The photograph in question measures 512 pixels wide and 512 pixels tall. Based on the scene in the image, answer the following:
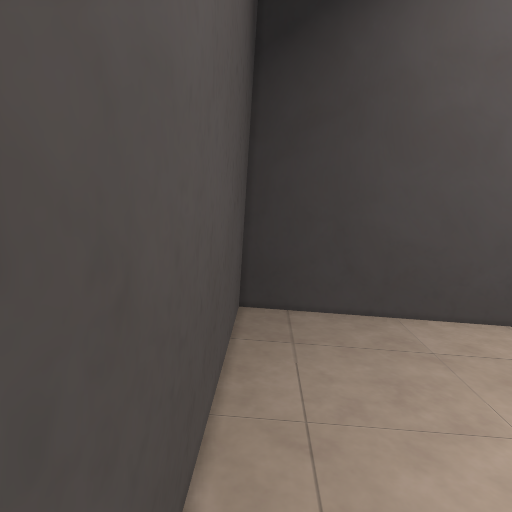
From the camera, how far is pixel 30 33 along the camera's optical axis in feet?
0.630

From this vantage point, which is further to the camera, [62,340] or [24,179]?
[62,340]

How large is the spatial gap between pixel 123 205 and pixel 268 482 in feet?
2.459

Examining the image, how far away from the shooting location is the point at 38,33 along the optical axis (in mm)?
198

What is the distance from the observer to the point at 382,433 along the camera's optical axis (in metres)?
1.053

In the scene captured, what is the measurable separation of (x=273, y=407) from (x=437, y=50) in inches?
74.03

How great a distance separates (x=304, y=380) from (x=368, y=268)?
97.3cm

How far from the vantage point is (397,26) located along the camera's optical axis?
194.1cm

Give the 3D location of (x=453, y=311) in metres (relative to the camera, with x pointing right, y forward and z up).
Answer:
(1.081, 2.141, -0.304)

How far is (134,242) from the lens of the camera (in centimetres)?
36.6

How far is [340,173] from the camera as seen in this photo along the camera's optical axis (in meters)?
2.053

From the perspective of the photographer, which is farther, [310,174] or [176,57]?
[310,174]

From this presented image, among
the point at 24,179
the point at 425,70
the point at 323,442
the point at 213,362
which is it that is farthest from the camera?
the point at 425,70

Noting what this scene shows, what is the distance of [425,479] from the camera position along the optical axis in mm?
885

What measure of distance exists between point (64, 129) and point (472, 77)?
2.264 metres

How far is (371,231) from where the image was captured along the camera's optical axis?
2.092 metres

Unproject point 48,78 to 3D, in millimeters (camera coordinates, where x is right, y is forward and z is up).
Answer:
(-111, 210, 95)

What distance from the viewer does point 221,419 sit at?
106.8cm

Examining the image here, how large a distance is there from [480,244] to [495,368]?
30.63 inches

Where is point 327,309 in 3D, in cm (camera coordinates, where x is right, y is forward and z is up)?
(39.5, 216.2, -29.6)

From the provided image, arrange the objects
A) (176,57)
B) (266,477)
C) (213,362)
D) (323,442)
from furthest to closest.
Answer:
(213,362), (323,442), (266,477), (176,57)

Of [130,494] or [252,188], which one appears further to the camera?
[252,188]

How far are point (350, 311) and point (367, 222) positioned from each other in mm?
496
